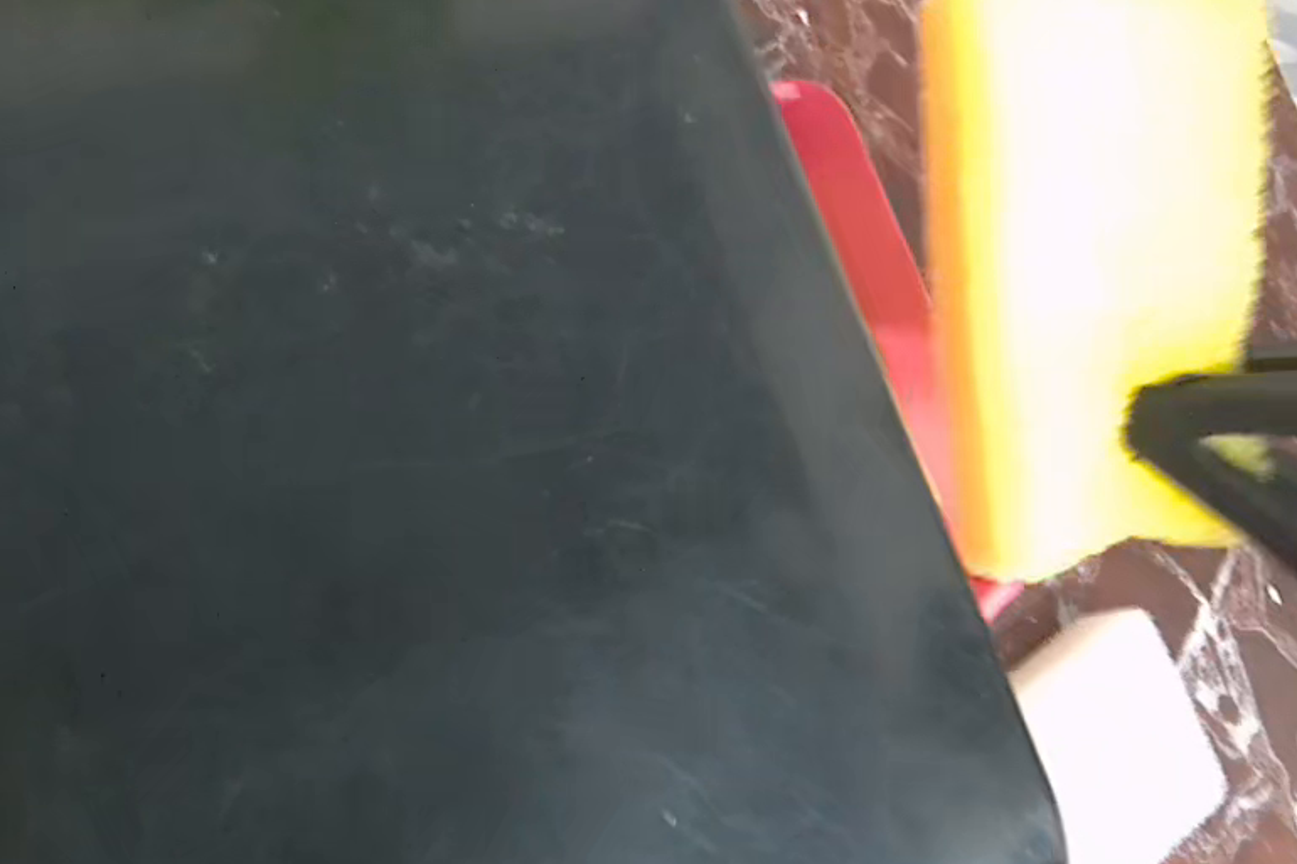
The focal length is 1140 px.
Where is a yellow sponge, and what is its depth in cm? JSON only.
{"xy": [1102, 73], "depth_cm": 23.0}
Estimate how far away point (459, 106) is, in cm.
15.4
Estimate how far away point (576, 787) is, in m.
0.135
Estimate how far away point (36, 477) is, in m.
0.118
